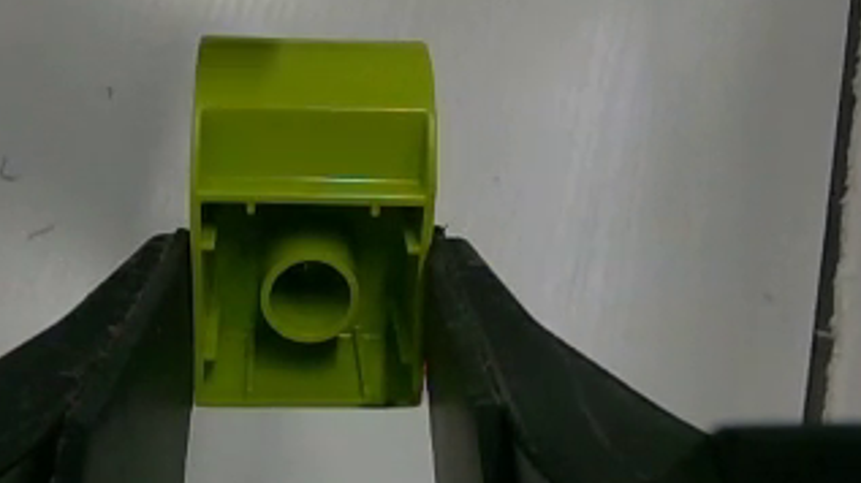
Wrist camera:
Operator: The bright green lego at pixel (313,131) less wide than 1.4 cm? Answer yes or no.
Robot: no
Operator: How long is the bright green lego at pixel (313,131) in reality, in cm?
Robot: 5.0 cm
